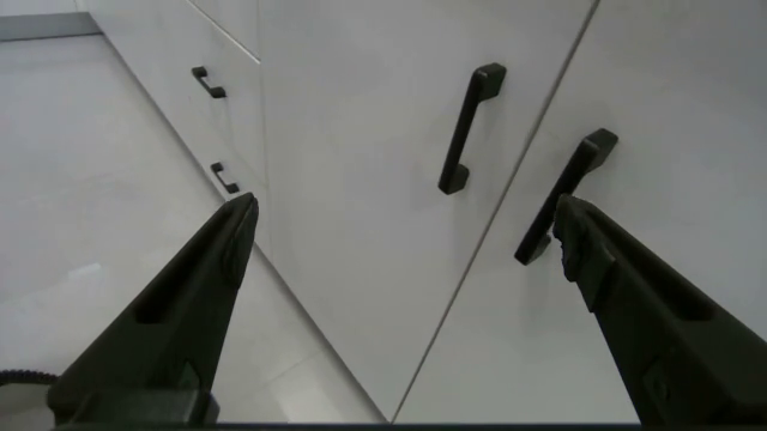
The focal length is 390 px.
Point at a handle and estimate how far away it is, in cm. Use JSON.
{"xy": [595, 147], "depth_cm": 19.4}
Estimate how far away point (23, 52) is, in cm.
147.9
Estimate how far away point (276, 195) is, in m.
0.651
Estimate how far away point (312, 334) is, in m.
0.826
